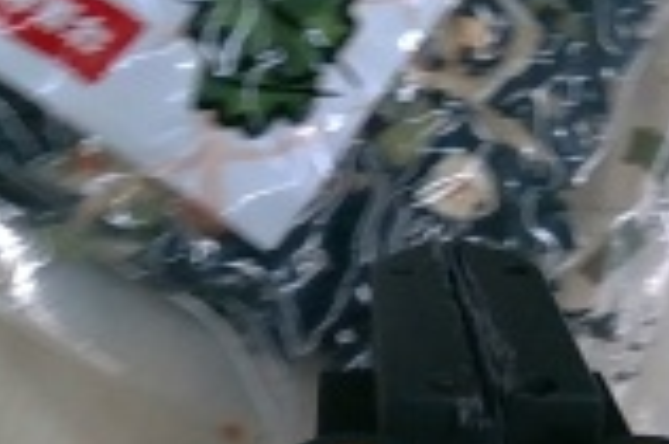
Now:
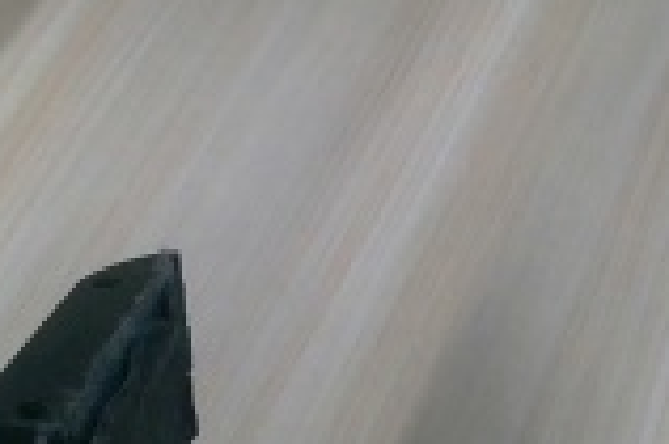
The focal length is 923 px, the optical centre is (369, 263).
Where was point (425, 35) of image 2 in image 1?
out of view
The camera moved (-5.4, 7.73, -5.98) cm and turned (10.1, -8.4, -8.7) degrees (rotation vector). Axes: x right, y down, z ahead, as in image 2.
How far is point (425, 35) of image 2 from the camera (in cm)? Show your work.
Match in image 1: out of view, so can't triangulate
Depth by eye ≈ 19.9 cm
